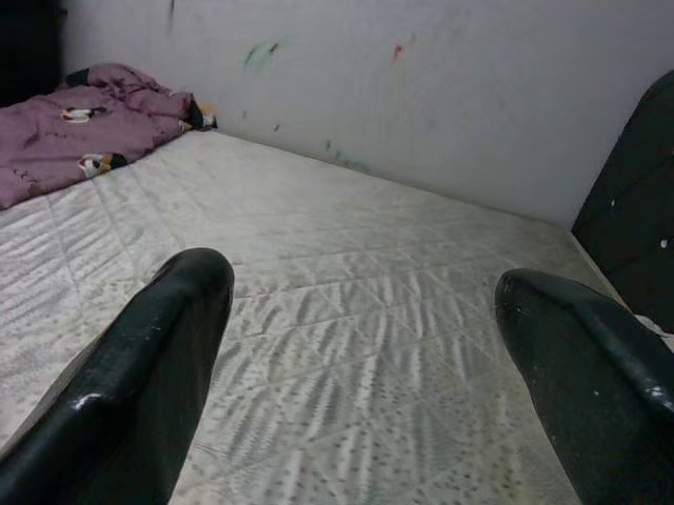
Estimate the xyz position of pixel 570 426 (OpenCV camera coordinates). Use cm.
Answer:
(4.0, 3.1, 7.4)

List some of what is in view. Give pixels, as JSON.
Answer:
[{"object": "white wall", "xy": [421, 85]}]

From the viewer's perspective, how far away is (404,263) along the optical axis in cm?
95.7

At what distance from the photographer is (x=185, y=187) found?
1.05 metres

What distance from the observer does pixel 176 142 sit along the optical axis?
1299 millimetres

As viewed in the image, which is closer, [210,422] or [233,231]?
[210,422]

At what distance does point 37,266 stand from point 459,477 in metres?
0.70

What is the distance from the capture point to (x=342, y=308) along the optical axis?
2.499 ft

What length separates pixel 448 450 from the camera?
1.812 feet

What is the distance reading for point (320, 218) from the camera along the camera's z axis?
1060 mm

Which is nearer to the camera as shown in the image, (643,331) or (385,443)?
(643,331)

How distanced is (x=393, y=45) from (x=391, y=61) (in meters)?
0.04

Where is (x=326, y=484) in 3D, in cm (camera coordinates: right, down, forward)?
(-1.5, 26.2, 47.4)

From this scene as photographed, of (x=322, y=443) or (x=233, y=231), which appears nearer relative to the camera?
(x=322, y=443)

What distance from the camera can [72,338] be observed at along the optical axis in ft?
1.88

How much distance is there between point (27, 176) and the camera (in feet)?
2.87

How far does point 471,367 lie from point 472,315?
158 millimetres
